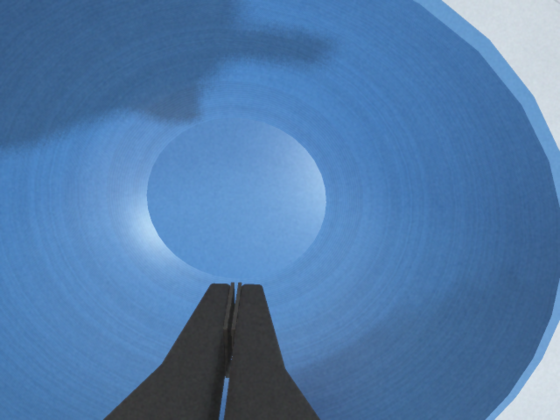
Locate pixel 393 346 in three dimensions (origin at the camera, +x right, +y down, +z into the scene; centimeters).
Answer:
(4.9, 5.9, 18.8)

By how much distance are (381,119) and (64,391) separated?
0.165m

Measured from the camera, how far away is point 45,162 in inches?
6.34

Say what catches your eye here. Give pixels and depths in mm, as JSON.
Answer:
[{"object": "bowl", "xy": [279, 189], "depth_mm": 194}]

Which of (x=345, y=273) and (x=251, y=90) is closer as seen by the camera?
(x=251, y=90)

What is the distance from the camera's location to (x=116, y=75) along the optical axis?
0.151m

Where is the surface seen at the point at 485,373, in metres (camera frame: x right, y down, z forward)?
(0.072, 0.057, 0.152)

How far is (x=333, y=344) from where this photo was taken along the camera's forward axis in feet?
0.670

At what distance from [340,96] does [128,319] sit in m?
0.138

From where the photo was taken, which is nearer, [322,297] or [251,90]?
[251,90]

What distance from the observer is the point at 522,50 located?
0.568ft

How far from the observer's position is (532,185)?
0.117 m

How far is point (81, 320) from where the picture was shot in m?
0.189

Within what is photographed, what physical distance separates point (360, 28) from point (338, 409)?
155 millimetres

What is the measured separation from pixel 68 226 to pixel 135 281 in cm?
4.1

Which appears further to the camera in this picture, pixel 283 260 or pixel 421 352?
pixel 283 260

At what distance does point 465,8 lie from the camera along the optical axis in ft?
0.544

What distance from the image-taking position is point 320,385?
0.655 ft
